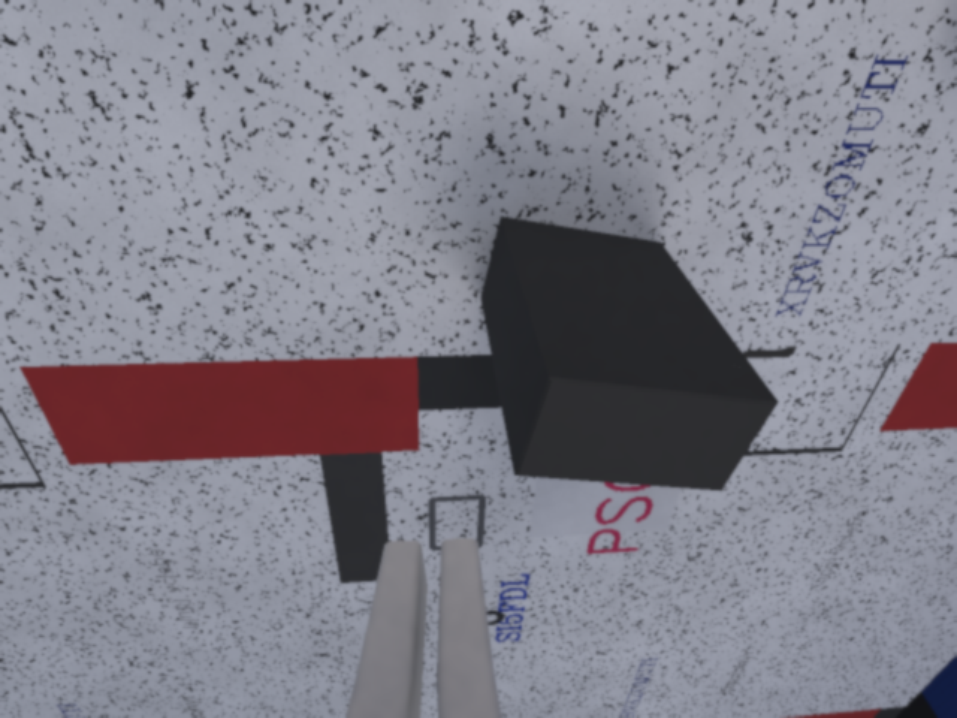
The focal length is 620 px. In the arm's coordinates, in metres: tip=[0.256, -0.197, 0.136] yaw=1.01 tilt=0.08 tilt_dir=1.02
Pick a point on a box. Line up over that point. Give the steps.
Box: pixel (613, 362)
Where the gripper would land: (418, 223)
Offset right in the picture ≈ 0.048 m
Offset up in the picture ≈ -0.004 m
Picture right, in the arm's axes = (cos(yaw), sin(yaw)) = (cos(1.01), sin(1.01)) = (0.532, 0.847)
Picture up, in the arm's axes = (-sin(yaw), cos(yaw)) = (-0.847, 0.532)
Move = offset right · picture right + offset up · picture up = 0.048 · (0.532, 0.847) + (-0.004) · (-0.847, 0.532) = (0.029, 0.039) m
Target = tip + move = (0.256, -0.197) + (0.029, 0.039) = (0.285, -0.158) m
Length of the move = √(0.029² + 0.039²) = 0.049 m
Lined up before the move (within 0.02 m)? 0.049 ≥ 0.02, so no
